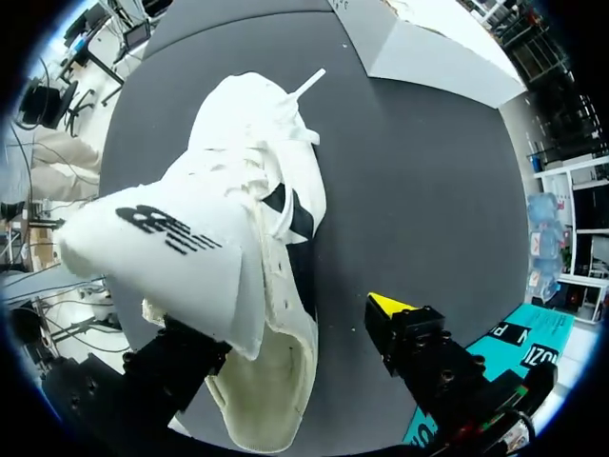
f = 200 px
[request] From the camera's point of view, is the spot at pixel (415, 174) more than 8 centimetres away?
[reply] Yep.
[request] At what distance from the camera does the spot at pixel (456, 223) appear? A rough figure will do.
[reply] It's about 19 centimetres away.
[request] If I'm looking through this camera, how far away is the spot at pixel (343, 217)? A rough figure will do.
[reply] The depth is 18 centimetres.
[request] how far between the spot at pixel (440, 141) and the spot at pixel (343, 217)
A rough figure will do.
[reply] 16 centimetres or so.
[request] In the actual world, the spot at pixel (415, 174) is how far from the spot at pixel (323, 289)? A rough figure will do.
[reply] Just about 15 centimetres.
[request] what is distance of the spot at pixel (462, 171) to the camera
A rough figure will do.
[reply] It's 19 centimetres away.
